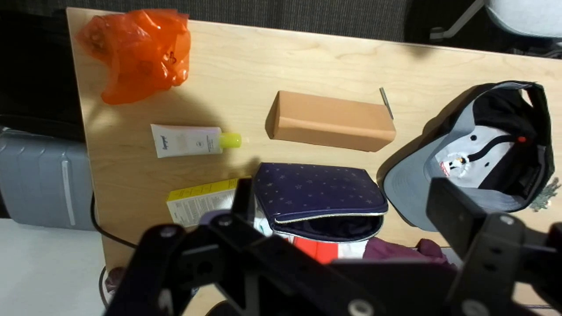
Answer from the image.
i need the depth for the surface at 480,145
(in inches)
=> 20.2in
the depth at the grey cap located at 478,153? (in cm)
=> 51.7cm
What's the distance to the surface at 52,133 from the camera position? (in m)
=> 1.037m
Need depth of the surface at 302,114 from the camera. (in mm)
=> 426mm
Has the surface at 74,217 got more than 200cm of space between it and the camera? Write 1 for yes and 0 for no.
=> 0
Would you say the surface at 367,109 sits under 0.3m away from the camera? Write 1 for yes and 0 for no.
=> 0
